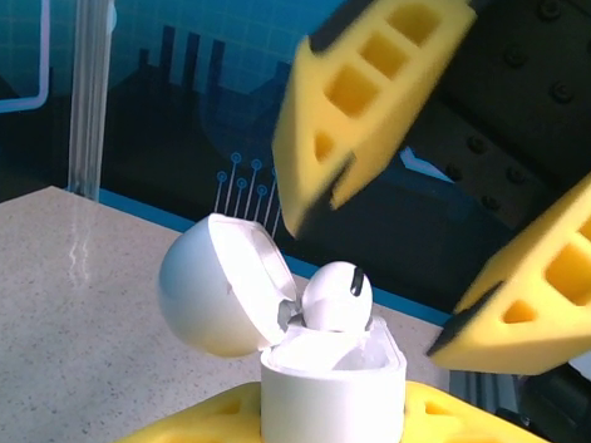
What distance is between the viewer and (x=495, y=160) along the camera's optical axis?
15.1 cm

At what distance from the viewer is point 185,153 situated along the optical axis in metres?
0.839

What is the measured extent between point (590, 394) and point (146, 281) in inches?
20.60

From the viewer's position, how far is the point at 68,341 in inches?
20.62

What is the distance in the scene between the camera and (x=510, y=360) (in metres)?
0.096

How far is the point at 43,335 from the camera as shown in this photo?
0.526 metres

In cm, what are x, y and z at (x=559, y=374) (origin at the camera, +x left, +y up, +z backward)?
(-23.0, -13.4, -40.8)

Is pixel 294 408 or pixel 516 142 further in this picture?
pixel 516 142

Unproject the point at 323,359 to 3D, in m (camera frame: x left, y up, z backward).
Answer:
(-0.004, -0.020, -0.070)

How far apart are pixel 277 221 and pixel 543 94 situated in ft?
2.288

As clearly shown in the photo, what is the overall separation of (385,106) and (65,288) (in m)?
0.594

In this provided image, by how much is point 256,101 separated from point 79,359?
45.1cm

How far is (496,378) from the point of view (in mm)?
627

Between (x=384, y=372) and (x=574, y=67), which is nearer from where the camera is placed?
(x=384, y=372)

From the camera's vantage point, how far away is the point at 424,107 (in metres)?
0.159

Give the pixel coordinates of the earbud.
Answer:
(336, 299)

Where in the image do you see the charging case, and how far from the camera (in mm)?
[331, 438], 61 mm

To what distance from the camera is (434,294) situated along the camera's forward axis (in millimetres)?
771

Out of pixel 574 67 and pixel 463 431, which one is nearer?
pixel 463 431
